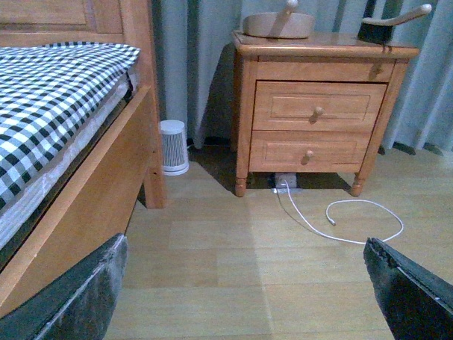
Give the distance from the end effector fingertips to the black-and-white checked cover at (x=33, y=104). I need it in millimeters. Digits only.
364
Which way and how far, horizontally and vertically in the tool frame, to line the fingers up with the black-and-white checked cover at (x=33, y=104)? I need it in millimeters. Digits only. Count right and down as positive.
(-232, 27)
